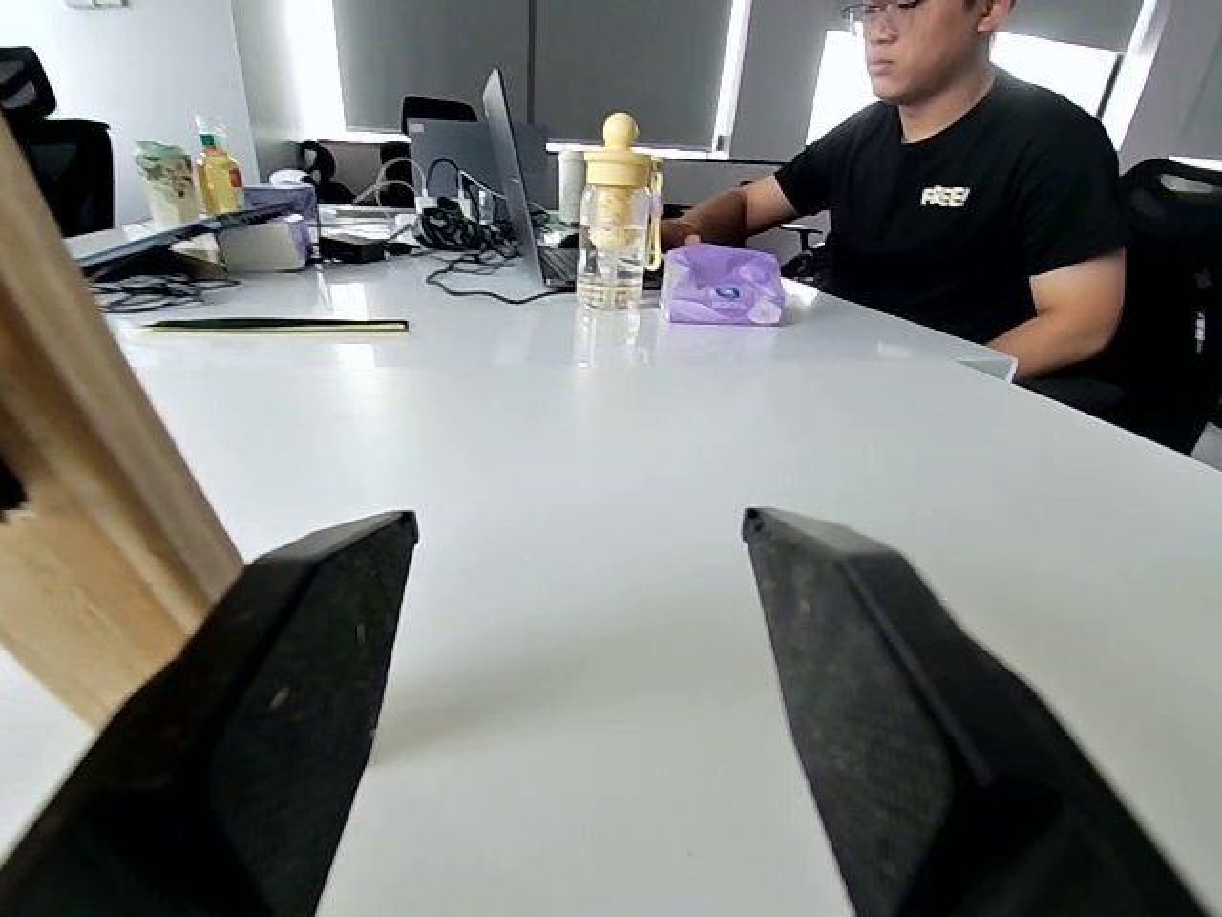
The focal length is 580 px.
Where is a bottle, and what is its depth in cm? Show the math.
Location: (621, 201)
Edge pixels: (580, 209), (658, 213)
Apparent size = √((658 − 580)² + (213 − 209)²) = 78 px
Real size ≈ 8.5 cm
Distance from the camera = focal length × real size / apparent size = 580 × 8.5 / 78 = 63.2 cm
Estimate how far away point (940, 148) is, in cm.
81.7
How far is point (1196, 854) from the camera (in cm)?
13.4
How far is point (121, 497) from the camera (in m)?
0.08
